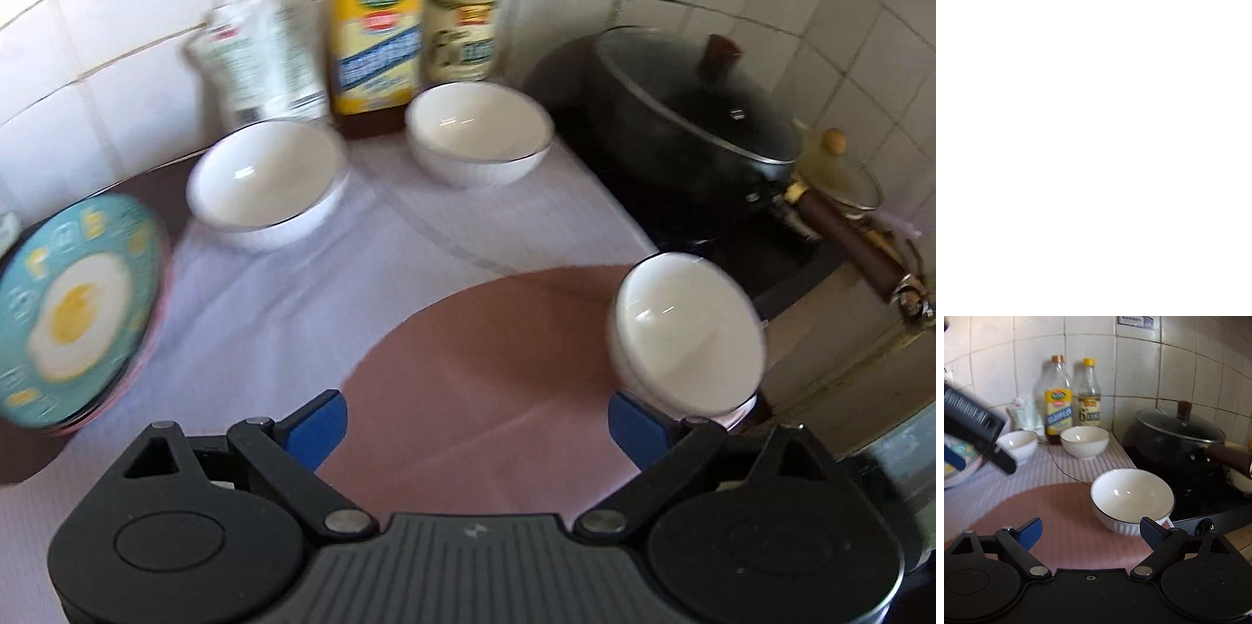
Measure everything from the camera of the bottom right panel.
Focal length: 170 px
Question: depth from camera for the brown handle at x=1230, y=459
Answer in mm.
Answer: 208 millimeters.

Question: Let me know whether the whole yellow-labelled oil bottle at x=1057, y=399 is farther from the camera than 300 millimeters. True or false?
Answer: True.

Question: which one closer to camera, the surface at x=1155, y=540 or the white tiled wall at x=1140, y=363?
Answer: The surface at x=1155, y=540.

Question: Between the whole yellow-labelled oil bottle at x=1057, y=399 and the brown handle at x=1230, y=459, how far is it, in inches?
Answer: 16.6 inches.

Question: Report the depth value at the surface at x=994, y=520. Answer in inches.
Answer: 10.0 inches.

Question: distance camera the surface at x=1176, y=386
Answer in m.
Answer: 0.532 meters.

